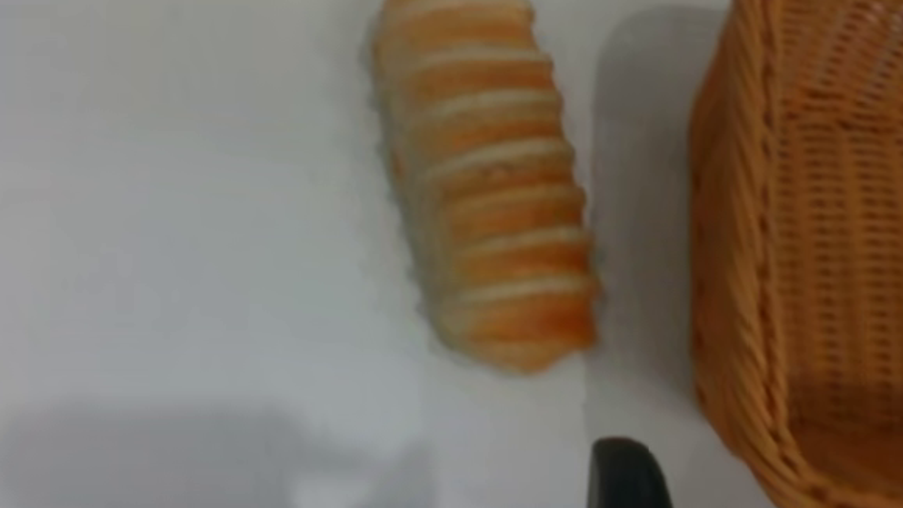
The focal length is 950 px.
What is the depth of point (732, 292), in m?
0.280
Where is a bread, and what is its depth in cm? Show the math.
Location: (488, 162)
Endpoints: (393, 187), (569, 146)
Size in the image = √((569 − 393)² + (187 − 146)²) = 181 px
Real size ≈ 6.5 cm
Depth = focal length × real size / size in the image = 950 × 6.5 / 181 = 34.1 cm
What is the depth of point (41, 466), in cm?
29.5
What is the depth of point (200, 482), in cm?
30.7
